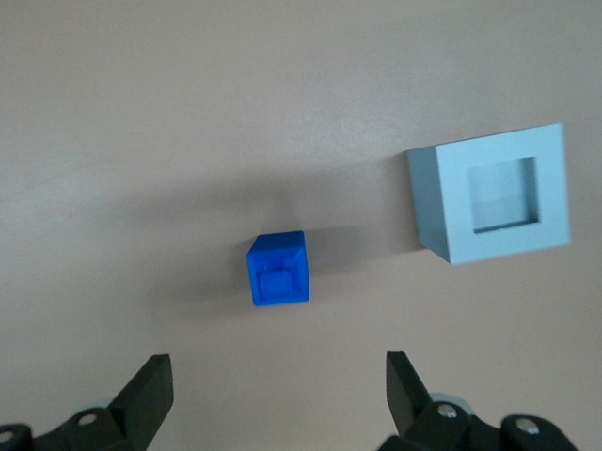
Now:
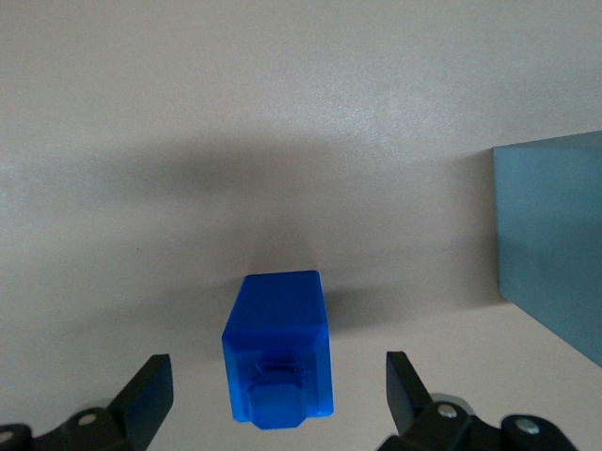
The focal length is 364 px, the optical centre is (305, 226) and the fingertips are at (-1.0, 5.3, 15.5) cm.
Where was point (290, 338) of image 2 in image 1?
[283, 254]
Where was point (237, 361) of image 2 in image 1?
[254, 267]
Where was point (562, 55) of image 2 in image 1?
[442, 94]
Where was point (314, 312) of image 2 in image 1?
[297, 242]
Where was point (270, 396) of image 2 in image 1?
[273, 278]
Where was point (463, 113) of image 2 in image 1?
[386, 130]
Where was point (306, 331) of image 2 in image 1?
[291, 250]
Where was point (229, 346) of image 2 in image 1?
[250, 258]
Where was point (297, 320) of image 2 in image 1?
[287, 246]
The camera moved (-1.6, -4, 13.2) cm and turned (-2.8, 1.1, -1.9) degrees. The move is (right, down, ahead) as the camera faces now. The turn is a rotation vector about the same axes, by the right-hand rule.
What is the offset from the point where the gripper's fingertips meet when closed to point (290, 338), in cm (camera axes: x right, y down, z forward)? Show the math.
Match in image 1: (283, 254)
Lens distortion: small
Without the rotation = (283, 254) rotated by (2.8, -1.1, 1.9) degrees = (275, 235)
Disparity in y = 235 - 338 = -103 px
Pixels from centre = 235 - 226 = 9 px
Depth = (focal length * move down - pixels from centre * move ahead) / disparity = (364 * (-4) - 9 * 13.2) / (-103) = (-1456 - 118.8) / (-103) = -1574.8 / (-103) = 15.3 cm
Right of the camera = (x - centre x) * depth / focal length = (290 - 305) * 15.3 / 364 = -0.6 cm
Down from the camera = (y - centre y) * depth / focal length = (338 - 226) * 15.3 / 364 = 4.7 cm
From the fingertips = (right, down, depth) - fingertips = (-0.6, 4.7, 15.3) - (-1.0, 5.3, 15.5) = (0.4, -0.6, -0.2) cm
Between the fingers? yes
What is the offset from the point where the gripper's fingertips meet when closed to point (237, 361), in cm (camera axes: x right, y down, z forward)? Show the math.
Match in image 1: (254, 267)
Lens distortion: small
Without the rotation = (254, 267) rotated by (2.8, -1.1, 1.9) degrees = (246, 247)
Disparity in y = 247 - 361 = -114 px
Pixels from centre = 247 - 226 = 21 px
Depth = (focal length * move down - pixels from centre * move ahead) / disparity = (364 * (-4) - 21 * 13.2) / (-114) = (-1456 - 277.2) / (-114) = -1733.2 / (-114) = 15.2 cm
Right of the camera = (x - centre x) * depth / focal length = (237 - 305) * 15.2 / 364 = -2.8 cm
Down from the camera = (y - centre y) * depth / focal length = (361 - 226) * 15.2 / 364 = 5.6 cm
From the fingertips = (right, down, depth) - fingertips = (-2.8, 5.6, 15.2) - (-1.0, 5.3, 15.5) = (-1.8, 0.3, -0.3) cm
Between the fingers? yes
